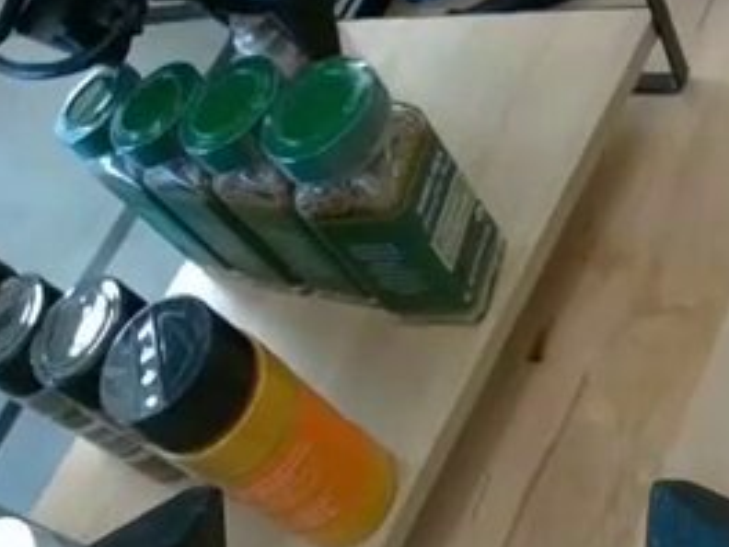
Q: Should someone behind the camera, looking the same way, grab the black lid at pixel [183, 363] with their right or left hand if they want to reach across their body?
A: right
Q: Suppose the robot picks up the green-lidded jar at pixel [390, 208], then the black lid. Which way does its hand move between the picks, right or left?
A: left
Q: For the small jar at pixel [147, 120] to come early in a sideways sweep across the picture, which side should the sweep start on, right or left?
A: left
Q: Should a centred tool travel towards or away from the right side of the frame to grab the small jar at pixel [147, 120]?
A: away from
